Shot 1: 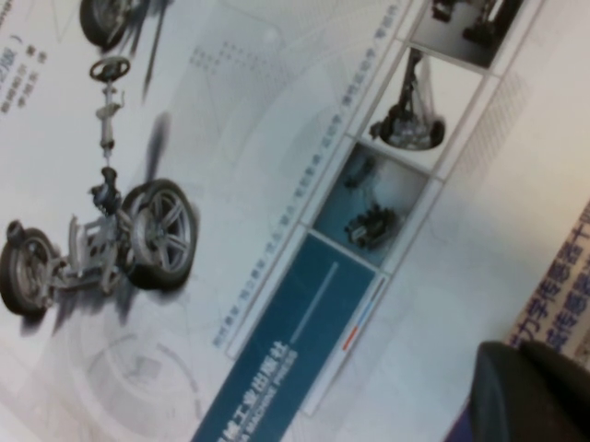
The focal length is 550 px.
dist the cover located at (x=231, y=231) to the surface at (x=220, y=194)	1.2 centimetres
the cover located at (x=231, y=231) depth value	16.1 centimetres
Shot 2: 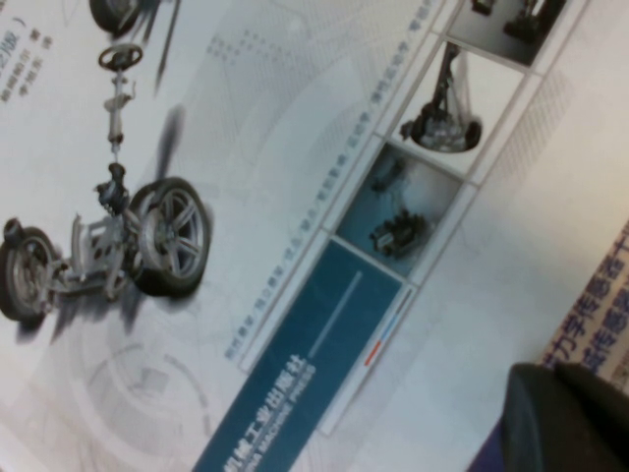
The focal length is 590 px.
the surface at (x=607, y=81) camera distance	12.9 centimetres
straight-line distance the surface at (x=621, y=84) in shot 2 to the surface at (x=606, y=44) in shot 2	1.0 centimetres
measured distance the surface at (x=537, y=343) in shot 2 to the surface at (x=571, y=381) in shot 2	3.4 centimetres
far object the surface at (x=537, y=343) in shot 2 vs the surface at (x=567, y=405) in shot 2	the surface at (x=537, y=343) in shot 2
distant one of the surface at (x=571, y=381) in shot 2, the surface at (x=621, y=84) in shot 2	the surface at (x=621, y=84) in shot 2
